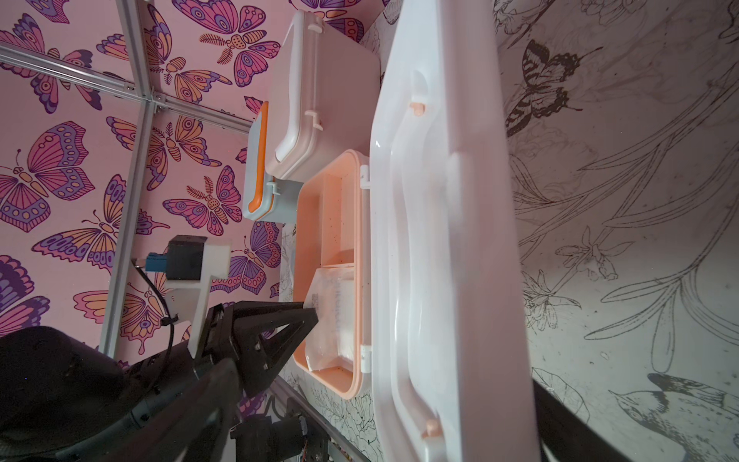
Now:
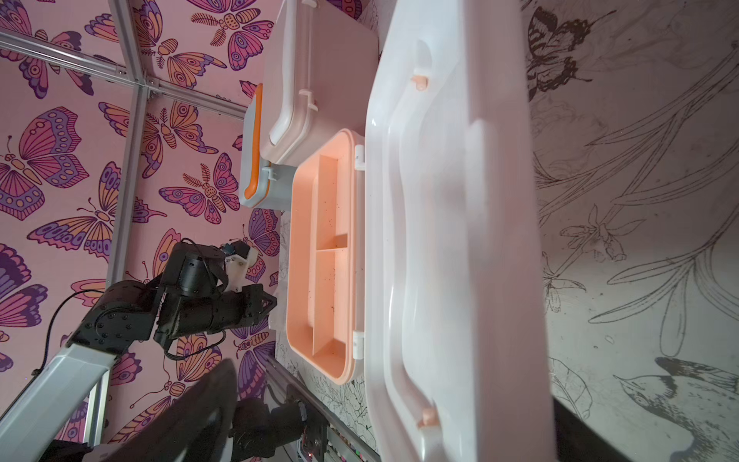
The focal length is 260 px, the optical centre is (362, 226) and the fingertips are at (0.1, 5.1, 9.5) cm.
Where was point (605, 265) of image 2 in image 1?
[598, 283]
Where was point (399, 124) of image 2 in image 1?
[400, 146]
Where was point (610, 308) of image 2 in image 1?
[604, 325]
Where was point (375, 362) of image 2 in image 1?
[383, 375]
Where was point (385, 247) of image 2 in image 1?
[390, 264]
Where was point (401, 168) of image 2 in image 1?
[403, 188]
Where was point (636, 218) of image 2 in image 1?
[625, 239]
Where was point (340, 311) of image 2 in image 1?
[347, 326]
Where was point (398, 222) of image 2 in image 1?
[403, 240]
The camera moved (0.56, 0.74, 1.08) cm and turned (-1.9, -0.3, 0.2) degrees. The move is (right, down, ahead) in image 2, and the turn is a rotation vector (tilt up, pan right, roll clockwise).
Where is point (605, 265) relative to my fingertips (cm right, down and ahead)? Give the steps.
Match in image 1: (598, 283)
Lens distortion: small
With the camera's turn undone = (598, 283) rotated by (1.9, 0.3, -0.2) degrees = (599, 273)
Disparity in y = 273 − 265 = 8 px, too small to triangulate
Depth by eye ≈ 18.6 cm
Right of the camera ≈ 17.4 cm
Down from the camera ≈ 2.6 cm
From the fingertips = (right, down, depth) − fingertips = (17.4, 2.6, 18.6) − (0.1, 5.1, 9.5) = (17.3, -2.5, 9.1) cm
If I closed now, would that point be between the fingertips? no
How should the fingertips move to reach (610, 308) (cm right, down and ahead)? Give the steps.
Match in image 1: (604, 325)
Lens distortion: small
With the camera's turn undone = (604, 325) rotated by (1.9, 0.3, -0.2) degrees = (604, 315)
Disparity in y = 315 − 308 = 7 px, too small to triangulate
Depth by eye ≈ 18.2 cm
Right of the camera ≈ 17.4 cm
Down from the camera ≈ 5.4 cm
From the fingertips = (right, down, depth) − fingertips = (17.4, 5.4, 18.2) − (0.1, 5.1, 9.5) = (17.3, 0.3, 8.7) cm
If I closed now, would that point be between the fingertips? no
